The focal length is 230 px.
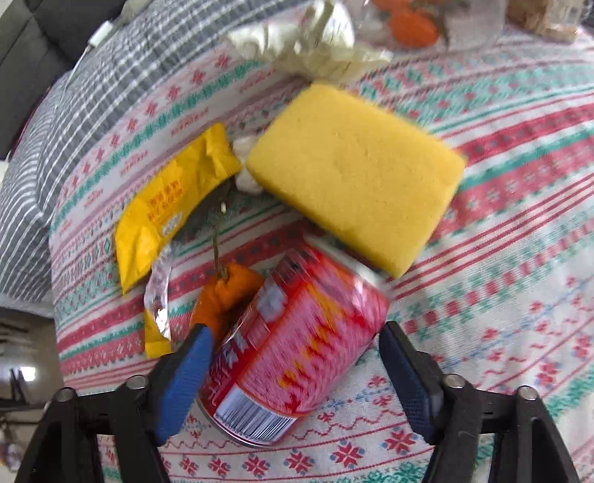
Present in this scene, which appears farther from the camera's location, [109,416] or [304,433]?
[304,433]

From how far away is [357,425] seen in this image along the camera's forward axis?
11.6 cm

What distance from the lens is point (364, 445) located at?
0.362ft

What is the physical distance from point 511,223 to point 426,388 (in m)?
0.11

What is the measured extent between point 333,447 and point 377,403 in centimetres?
4.1

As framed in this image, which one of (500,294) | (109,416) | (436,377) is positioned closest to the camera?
(109,416)

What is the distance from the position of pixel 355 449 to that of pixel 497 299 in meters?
0.12

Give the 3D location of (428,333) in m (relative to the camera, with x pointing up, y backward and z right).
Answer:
(-0.047, -0.116, 0.072)

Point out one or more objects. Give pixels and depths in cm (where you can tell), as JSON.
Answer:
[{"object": "patterned tablecloth", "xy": [501, 260], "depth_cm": 10.9}, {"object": "orange mandarin peel", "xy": [222, 297]}, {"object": "red drink can", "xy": [297, 345]}, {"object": "yellow sponge", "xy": [353, 174]}, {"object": "crumpled silvery wrapper", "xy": [297, 40]}, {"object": "yellow wrapper", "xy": [171, 204]}]

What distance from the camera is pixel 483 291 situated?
11.0 centimetres

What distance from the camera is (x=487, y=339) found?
103mm

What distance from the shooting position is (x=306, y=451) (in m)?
0.12

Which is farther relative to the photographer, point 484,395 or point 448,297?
point 448,297

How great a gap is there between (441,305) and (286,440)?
0.413ft

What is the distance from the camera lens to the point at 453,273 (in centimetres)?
11.7

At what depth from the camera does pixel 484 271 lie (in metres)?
0.11

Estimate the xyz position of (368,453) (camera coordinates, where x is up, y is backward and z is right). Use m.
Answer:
(-0.124, -0.108, 0.044)

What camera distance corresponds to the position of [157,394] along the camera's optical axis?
61 mm
